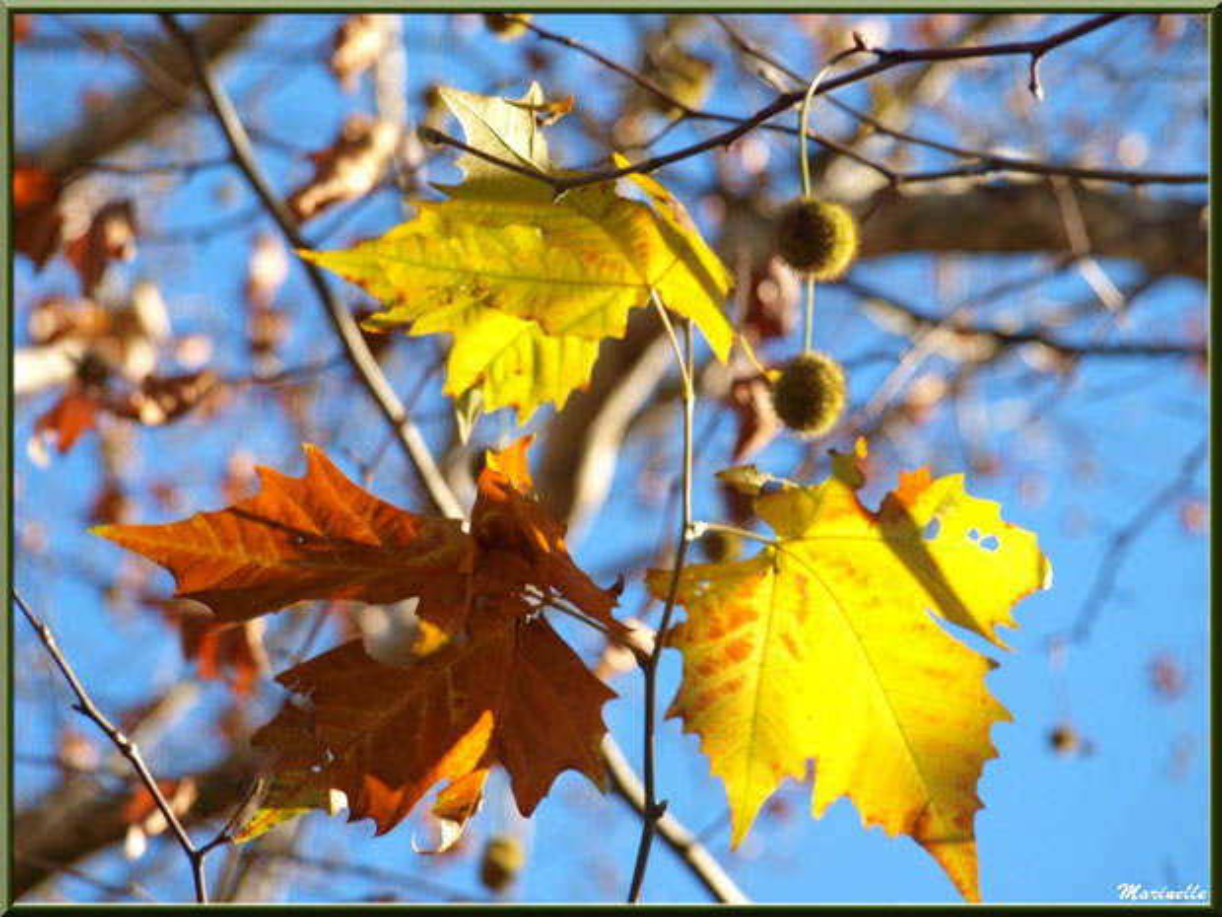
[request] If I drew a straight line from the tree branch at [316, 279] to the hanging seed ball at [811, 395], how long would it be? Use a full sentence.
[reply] The estimated distance from the hanging seed ball at [811, 395] to the tree branch at [316, 279] is 22.1 cm.
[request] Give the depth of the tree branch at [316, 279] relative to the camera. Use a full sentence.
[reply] Judging by eye, the tree branch at [316, 279] is 74.8 cm from the camera.
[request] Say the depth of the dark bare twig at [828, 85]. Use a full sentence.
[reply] Along the camera's viewing axis, the dark bare twig at [828, 85] is 53.5 cm out.
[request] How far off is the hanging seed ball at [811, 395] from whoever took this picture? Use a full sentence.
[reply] The camera is separated from the hanging seed ball at [811, 395] by 64.5 cm.
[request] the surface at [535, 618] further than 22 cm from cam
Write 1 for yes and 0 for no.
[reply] 1
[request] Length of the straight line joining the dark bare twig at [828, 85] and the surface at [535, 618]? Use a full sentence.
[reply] The vector from the dark bare twig at [828, 85] to the surface at [535, 618] has a length of 17.5 cm.
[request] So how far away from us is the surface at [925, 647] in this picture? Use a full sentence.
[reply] The camera is separated from the surface at [925, 647] by 51.4 cm.
